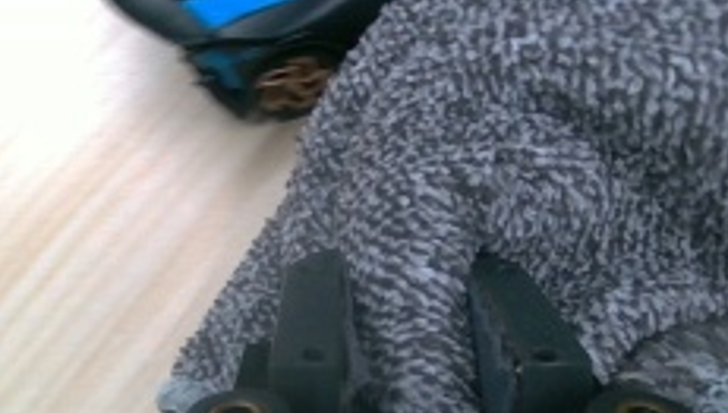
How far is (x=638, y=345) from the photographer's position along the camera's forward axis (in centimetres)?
9.6

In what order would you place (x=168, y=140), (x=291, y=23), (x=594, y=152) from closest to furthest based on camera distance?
(x=594, y=152), (x=291, y=23), (x=168, y=140)

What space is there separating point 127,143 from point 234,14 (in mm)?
45

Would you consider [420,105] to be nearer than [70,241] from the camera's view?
Yes

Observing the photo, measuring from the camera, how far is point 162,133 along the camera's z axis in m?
0.165

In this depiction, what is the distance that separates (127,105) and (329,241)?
0.304ft

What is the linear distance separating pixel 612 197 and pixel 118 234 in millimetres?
108

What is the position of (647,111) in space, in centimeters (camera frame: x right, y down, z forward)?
(4.2, -1.4, 10.5)

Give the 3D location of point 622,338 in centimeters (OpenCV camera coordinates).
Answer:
(3.5, 1.8, 9.4)

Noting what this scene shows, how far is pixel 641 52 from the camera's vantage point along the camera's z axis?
0.352ft

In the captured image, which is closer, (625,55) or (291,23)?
(625,55)

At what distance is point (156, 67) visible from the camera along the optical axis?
0.175 metres

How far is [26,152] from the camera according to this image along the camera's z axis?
16.6 cm

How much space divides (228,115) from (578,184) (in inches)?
3.85

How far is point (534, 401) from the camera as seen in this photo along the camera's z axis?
0.233 ft

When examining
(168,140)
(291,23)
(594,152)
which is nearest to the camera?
(594,152)

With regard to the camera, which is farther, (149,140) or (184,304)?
(149,140)

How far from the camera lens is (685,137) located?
0.102m

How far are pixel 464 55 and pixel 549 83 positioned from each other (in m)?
0.012

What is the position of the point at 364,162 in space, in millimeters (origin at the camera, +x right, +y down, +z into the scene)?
(0, -6, 100)

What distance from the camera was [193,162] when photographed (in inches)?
6.33

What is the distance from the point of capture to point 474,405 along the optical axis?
0.081 m

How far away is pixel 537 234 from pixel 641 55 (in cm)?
3.6
